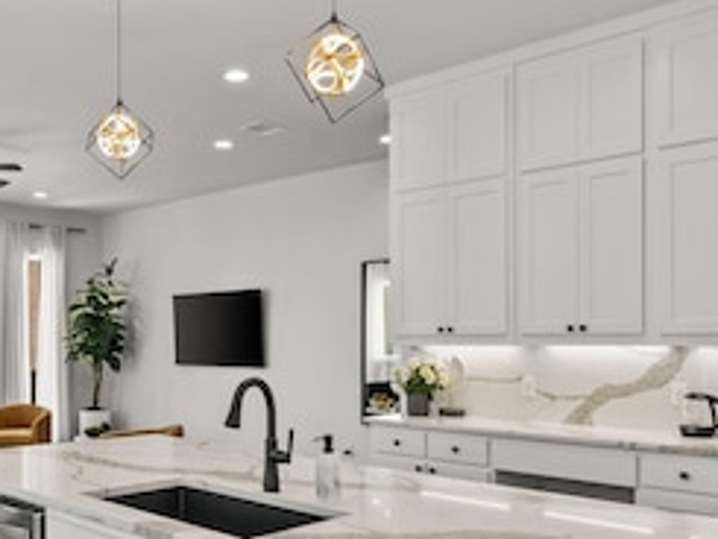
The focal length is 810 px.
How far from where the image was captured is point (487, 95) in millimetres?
4586

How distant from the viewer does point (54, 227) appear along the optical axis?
8.84 meters

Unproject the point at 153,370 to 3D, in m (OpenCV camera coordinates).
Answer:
(-2.28, 1.11, 8.59)

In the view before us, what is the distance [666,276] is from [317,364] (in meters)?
3.61

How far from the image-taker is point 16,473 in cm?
259

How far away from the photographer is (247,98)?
197 inches

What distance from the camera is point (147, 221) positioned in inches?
348

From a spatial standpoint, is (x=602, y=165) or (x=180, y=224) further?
(x=180, y=224)

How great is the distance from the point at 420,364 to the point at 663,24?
81.9 inches

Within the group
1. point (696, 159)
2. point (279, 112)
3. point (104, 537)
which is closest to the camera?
point (104, 537)

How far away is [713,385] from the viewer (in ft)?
13.9

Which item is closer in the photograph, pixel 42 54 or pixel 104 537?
pixel 104 537

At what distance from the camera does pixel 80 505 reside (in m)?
2.15

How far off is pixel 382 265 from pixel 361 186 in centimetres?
70

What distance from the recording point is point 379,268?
6755 mm

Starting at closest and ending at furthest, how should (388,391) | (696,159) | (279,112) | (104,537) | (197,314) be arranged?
(104,537), (696,159), (279,112), (388,391), (197,314)

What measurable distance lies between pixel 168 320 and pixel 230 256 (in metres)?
1.17

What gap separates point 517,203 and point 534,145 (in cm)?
30

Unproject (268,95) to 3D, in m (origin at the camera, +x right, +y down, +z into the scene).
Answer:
(-0.58, -1.03, 4.97)

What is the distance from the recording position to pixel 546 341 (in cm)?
430

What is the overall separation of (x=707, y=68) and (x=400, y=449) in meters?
2.35

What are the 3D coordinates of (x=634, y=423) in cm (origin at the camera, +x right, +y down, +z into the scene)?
(136, 81, 444)

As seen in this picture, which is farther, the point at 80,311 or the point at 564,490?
the point at 80,311
